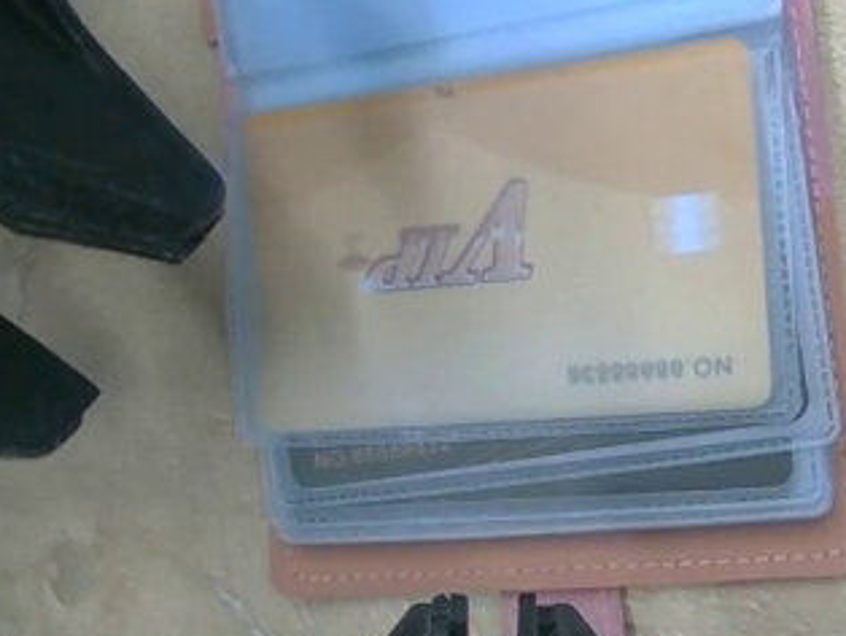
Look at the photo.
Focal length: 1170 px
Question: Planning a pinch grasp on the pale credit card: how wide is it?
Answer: Approximately 0.054 metres.

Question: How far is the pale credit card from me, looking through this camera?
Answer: Approximately 0.182 metres.

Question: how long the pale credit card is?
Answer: Approximately 0.084 metres.

